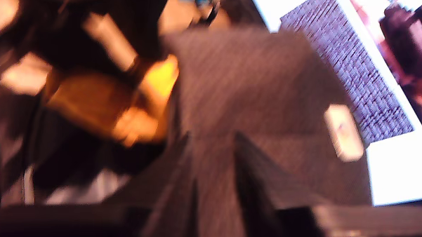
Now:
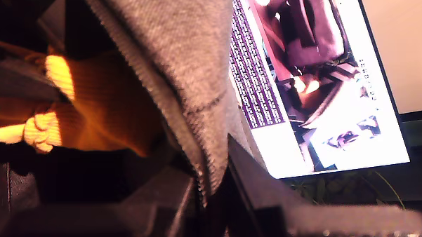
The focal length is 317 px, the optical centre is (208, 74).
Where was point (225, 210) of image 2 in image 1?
on the gripper
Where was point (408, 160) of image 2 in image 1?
out of view
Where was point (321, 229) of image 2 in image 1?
on the gripper
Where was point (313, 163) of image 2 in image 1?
out of view
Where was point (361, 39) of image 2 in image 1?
out of view
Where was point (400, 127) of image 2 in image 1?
out of view
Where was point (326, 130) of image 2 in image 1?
out of view
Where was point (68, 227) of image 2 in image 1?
on the gripper
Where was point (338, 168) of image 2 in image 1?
out of view
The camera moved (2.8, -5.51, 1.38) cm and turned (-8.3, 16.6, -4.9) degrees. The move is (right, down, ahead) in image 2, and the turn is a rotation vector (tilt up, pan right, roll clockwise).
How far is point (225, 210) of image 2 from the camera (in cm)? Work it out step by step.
In image 1: it moves with the camera, so can't triangulate
Depth by eye ≈ 10.4 cm
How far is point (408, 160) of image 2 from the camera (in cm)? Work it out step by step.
In image 1: out of view, so can't triangulate
Depth by eye ≈ 49.8 cm
